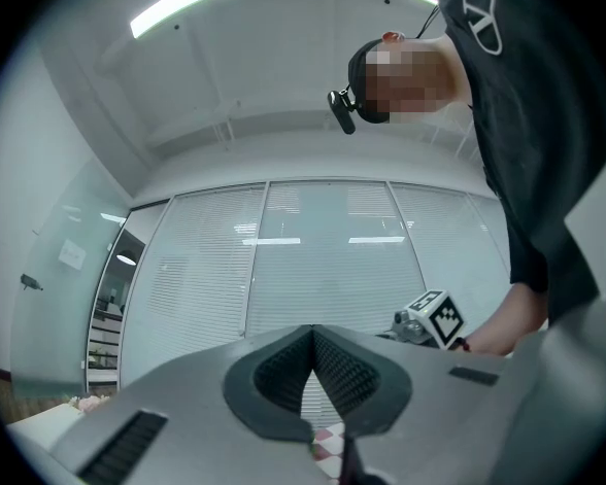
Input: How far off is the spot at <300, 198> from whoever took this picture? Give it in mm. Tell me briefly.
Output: In this image, the depth of the spot at <300, 198> is roughly 1192 millimetres.
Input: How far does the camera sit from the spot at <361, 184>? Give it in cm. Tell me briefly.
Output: From the viewpoint of this photo, the spot at <361, 184> is 123.4 centimetres away.
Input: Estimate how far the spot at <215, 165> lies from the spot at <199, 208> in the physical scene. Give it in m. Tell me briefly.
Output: The distance from the spot at <199, 208> to the spot at <215, 165> is 0.620 metres.
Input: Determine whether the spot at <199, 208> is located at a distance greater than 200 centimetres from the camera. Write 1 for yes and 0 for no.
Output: 0
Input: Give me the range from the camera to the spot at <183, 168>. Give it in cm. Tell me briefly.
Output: The distance from the camera to the spot at <183, 168> is 159.2 centimetres.
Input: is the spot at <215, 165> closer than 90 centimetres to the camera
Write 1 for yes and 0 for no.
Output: 0
